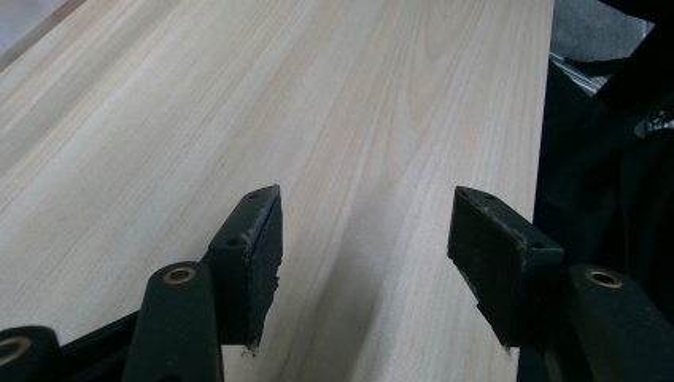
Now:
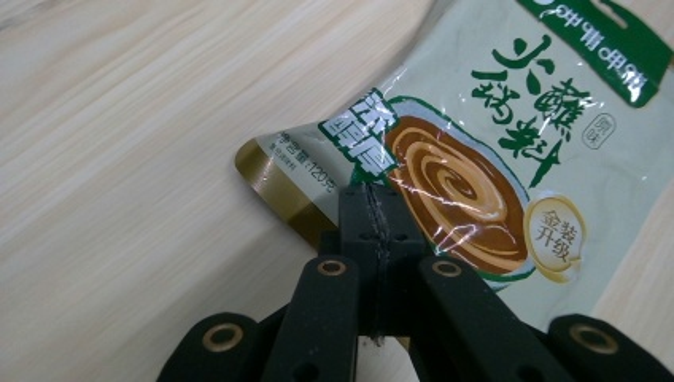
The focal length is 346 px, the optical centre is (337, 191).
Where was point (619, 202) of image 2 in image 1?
out of view
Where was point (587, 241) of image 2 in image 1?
out of view
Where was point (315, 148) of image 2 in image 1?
out of view
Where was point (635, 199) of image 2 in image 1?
out of view
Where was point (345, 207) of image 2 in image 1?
on the gripper
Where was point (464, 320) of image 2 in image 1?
on the gripper
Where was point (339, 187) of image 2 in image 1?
moved
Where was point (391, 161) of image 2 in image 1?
out of view
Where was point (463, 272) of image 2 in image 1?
on the gripper
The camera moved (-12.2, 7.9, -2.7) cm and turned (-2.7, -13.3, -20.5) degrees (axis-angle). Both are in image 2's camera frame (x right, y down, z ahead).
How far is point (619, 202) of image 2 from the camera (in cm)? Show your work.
In image 1: out of view, so can't triangulate
Depth ≈ 13.8 cm
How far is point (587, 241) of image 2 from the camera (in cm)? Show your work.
In image 1: out of view, so can't triangulate
Depth ≈ 13.2 cm
